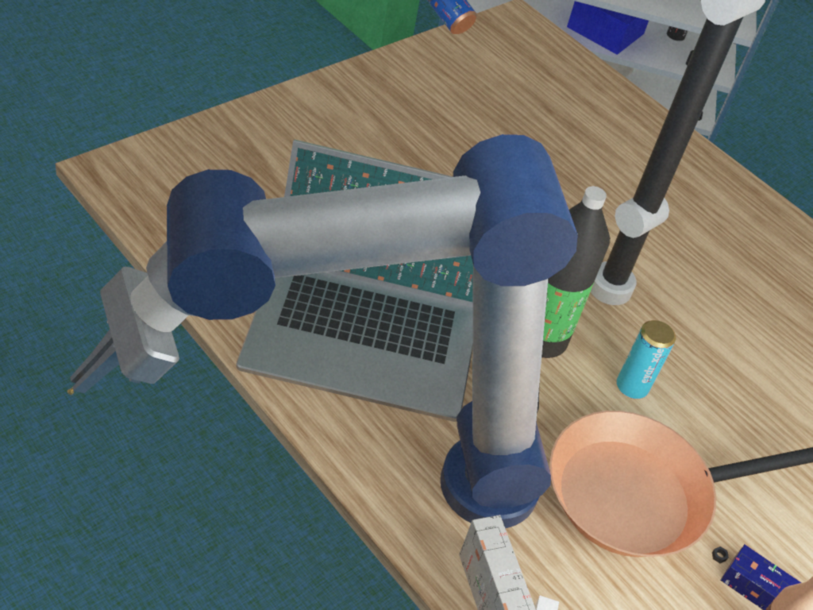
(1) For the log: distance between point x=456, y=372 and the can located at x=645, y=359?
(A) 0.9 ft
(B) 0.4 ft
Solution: (A)
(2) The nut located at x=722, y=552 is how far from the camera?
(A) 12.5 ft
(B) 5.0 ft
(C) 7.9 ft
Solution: (B)
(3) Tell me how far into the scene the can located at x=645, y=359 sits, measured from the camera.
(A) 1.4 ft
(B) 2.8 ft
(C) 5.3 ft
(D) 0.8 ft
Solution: (C)
